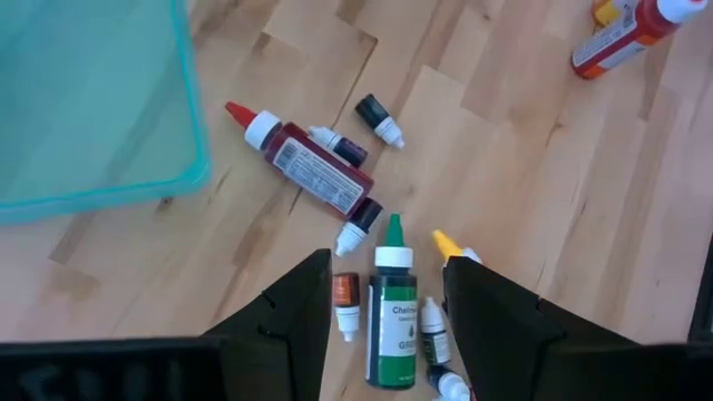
Which of the red bottle at 340,185 or the green bottle at 392,332 has the larger y coordinate if y increases downward in the image?
the green bottle
Treating the image as a 2D array with row 0 at the bottom, is the red bottle at 340,185 in a lower-numbered row than the green bottle at 392,332?
no
